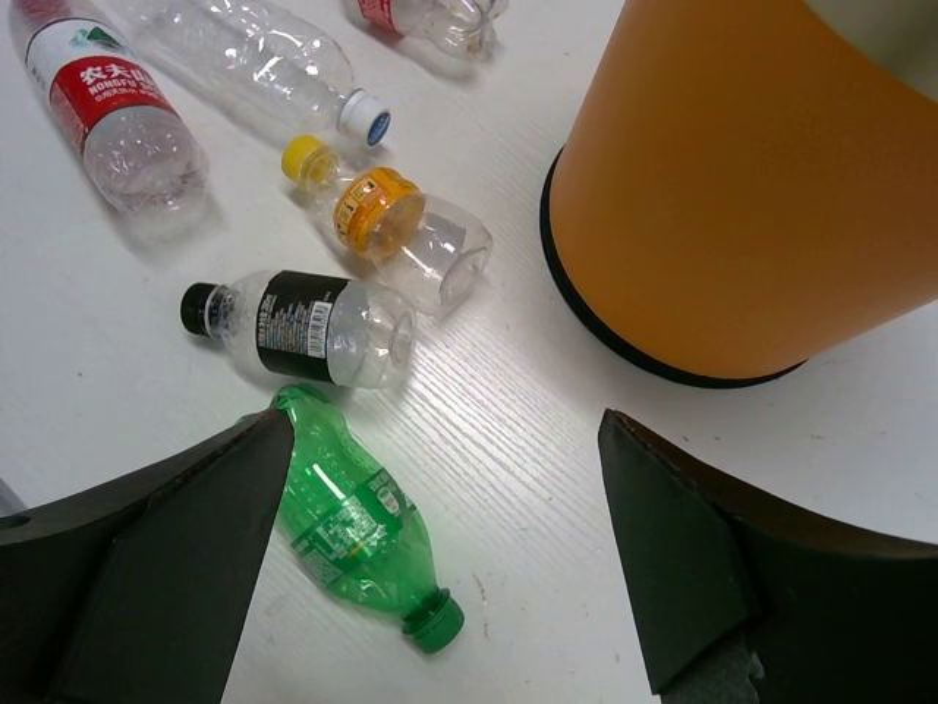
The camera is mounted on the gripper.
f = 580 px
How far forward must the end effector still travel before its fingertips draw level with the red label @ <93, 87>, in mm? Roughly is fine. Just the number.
246
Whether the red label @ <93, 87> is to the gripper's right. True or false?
False
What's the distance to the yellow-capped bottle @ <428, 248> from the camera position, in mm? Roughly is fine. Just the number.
335
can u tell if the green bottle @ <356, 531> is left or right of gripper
left
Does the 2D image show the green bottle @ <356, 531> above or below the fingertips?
Below
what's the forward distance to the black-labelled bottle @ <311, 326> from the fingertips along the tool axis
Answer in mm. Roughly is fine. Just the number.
124
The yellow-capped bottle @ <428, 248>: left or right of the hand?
left
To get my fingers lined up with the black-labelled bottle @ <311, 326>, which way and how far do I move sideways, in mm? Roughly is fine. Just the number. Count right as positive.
-78
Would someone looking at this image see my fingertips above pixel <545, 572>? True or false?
True
